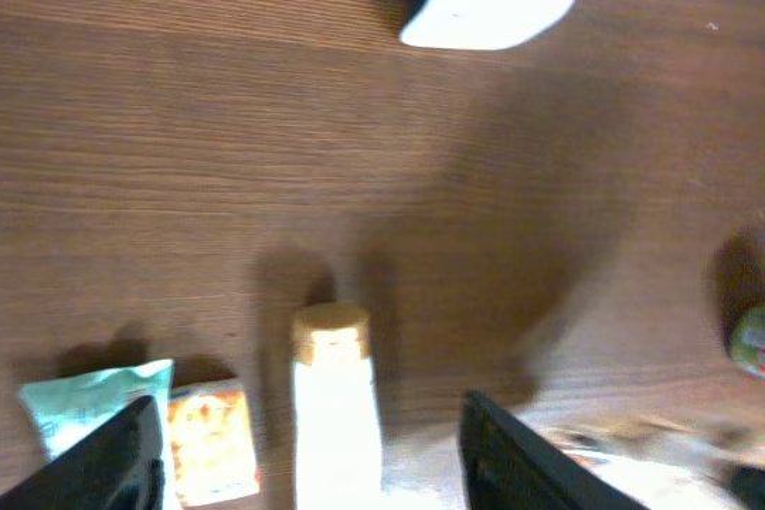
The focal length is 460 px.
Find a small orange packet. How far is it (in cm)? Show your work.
Position in the image: (213, 445)
Endpoints: (172, 448), (251, 436)
Span in the image = sqrt((251 - 172)^2 + (448 - 436)^2) = 80 px
True span: about 4.9 cm
Depth = focal length * true span / span in the image = 460 * 4.9 / 80 = 28.2 cm
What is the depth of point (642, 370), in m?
0.416
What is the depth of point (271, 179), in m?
0.296
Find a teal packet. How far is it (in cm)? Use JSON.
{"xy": [74, 403], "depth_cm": 25.6}
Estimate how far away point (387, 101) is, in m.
0.308
